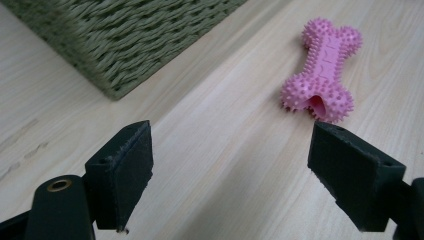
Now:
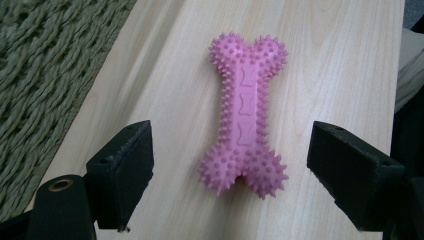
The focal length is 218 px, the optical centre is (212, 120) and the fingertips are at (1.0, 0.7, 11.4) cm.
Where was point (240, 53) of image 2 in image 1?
[329, 29]
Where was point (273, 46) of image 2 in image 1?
[354, 32]
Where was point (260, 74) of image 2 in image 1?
[341, 44]
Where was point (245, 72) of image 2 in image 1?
[331, 40]
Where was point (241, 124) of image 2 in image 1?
[323, 65]
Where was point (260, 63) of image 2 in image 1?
[342, 39]
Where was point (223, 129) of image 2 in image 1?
[308, 66]
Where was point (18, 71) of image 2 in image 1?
out of view
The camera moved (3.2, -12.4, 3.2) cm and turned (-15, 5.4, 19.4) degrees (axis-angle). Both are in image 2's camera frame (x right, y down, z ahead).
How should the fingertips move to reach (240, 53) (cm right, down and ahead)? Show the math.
Match in image 1: (329, 29)
Lens distortion: small
With the camera's turn undone = (329, 29) rotated by (15, -5.4, -19.4) degrees = (271, -79)
Disparity in y = -79 - 53 = -132 px
Pixels from centre = -79 - 120 = -199 px
Depth = (focal length * move down - pixels from centre * move ahead) / disparity = (218 * (-12.4) - (-199) * 3.2) / (-132) = (-2703.2 - (-636.8)) / (-132) = -2066.4 / (-132) = 15.7 cm
Right of the camera = (x - centre x) * depth / focal length = (240 - 212) * 15.7 / 218 = 2.0 cm
Down from the camera = (y - centre y) * depth / focal length = (53 - 120) * 15.7 / 218 = -4.8 cm
From the fingertips = (right, down, depth) - fingertips = (2.0, -4.8, 15.7) - (1.0, 0.7, 11.4) = (1.0, -5.5, 4.3) cm
Between the fingers? no
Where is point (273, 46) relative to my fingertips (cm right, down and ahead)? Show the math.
Match in image 1: (354, 32)
Lens distortion: small
With the camera's turn undone = (354, 32) rotated by (15, -5.4, -19.4) degrees = (298, -84)
Disparity in y = -84 - 46 = -130 px
Pixels from centre = -84 - 120 = -204 px
Depth = (focal length * move down - pixels from centre * move ahead) / disparity = (218 * (-12.4) - (-204) * 3.2) / (-130) = (-2703.2 - (-652.8)) / (-130) = -2050.4 / (-130) = 15.8 cm
Right of the camera = (x - centre x) * depth / focal length = (273 - 212) * 15.8 / 218 = 4.4 cm
Down from the camera = (y - centre y) * depth / focal length = (46 - 120) * 15.8 / 218 = -5.4 cm
From the fingertips = (right, down, depth) - fingertips = (4.4, -5.4, 15.8) - (1.0, 0.7, 11.4) = (3.4, -6.1, 4.4) cm
Between the fingers? no
